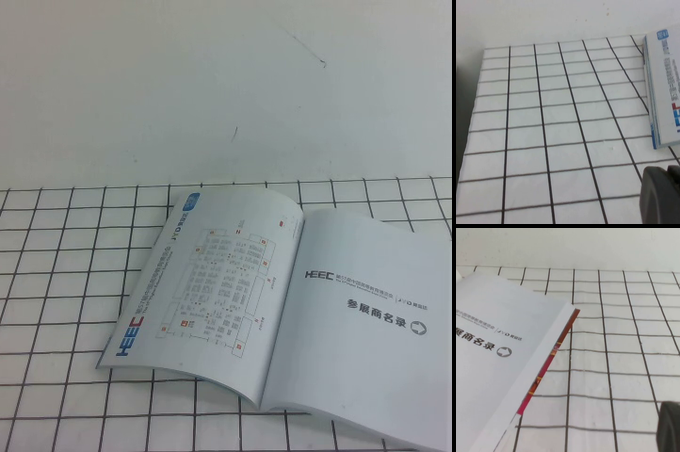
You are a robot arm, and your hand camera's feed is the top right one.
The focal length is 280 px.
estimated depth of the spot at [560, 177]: 34.1 cm
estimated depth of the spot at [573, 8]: 58.3 cm
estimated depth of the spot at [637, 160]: 36.3 cm
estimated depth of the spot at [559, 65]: 55.5 cm
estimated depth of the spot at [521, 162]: 36.0 cm
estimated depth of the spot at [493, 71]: 54.1 cm
